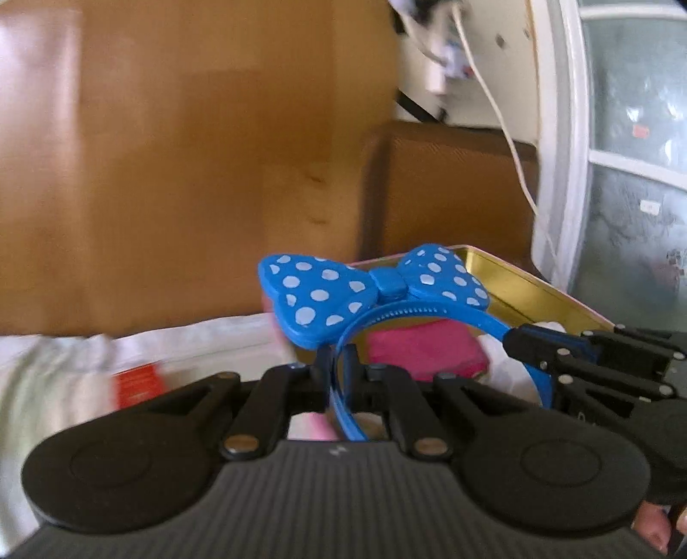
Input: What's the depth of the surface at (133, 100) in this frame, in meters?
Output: 0.283 meters
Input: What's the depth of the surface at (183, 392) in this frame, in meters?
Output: 0.080 meters
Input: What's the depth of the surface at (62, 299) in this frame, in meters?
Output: 0.343 meters
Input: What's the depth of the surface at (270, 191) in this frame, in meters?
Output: 0.391 meters
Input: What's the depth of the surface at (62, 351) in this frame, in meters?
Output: 0.306 meters
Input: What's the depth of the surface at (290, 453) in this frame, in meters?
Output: 0.059 meters
